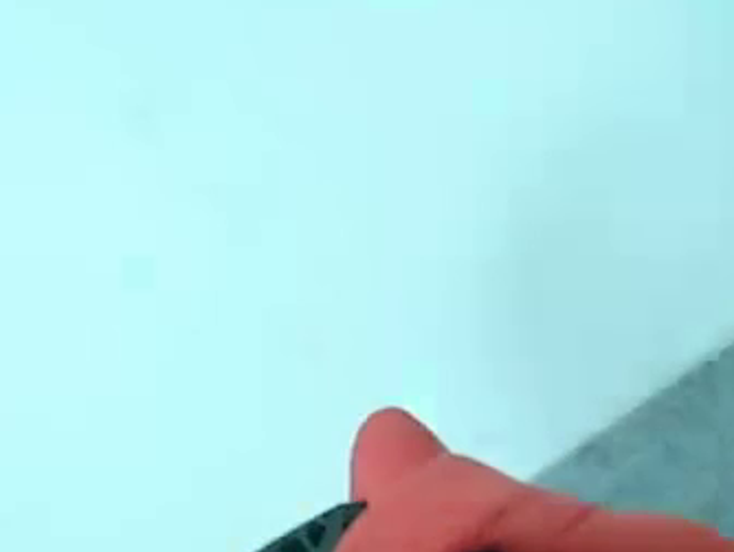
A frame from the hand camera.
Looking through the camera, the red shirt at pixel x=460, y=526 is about 12 centimeters away.
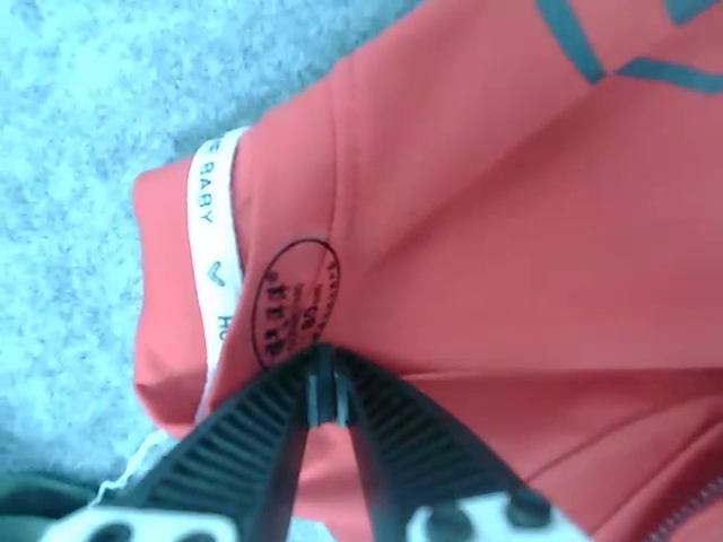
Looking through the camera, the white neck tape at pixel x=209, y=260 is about 12 centimeters away.
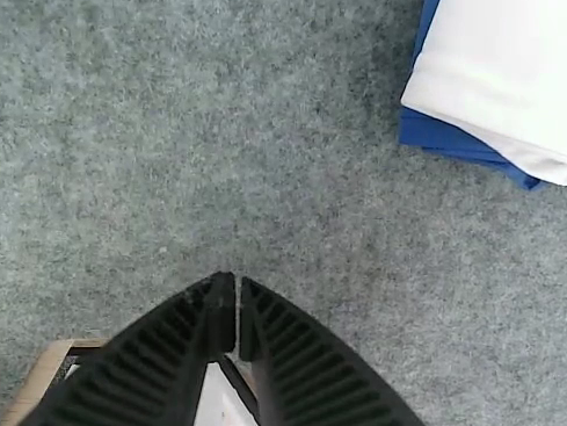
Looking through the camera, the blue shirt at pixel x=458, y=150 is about 19 centimeters away.
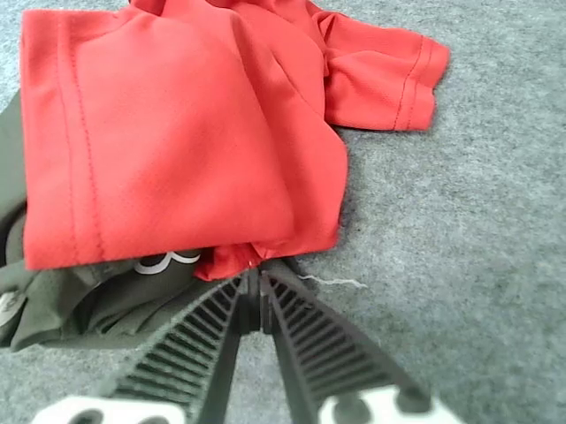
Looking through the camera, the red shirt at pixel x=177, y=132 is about 13 centimeters away.
